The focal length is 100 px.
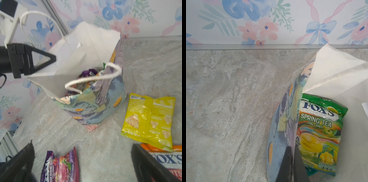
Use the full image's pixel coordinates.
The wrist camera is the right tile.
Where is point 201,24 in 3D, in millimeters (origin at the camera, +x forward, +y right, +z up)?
(362, -228, 192)

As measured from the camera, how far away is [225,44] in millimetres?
427

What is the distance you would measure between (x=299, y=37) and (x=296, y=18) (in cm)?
8.9

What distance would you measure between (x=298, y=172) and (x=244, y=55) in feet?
1.348

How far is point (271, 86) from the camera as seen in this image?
379 mm

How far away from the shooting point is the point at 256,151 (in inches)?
11.84

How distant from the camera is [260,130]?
322 millimetres

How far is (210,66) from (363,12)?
644 mm

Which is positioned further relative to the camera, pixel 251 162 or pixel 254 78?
pixel 254 78

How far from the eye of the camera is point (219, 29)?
0.383 meters

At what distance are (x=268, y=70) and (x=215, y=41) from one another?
215mm

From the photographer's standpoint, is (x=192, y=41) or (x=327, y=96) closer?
(x=327, y=96)

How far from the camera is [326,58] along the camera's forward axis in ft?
0.416

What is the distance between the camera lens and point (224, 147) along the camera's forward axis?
298 millimetres

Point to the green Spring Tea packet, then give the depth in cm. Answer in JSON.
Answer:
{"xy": [318, 133], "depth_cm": 21.3}

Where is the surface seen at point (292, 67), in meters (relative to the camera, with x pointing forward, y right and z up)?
(0.421, 0.067, 0.092)

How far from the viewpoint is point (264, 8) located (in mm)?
343

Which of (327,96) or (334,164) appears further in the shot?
(327,96)
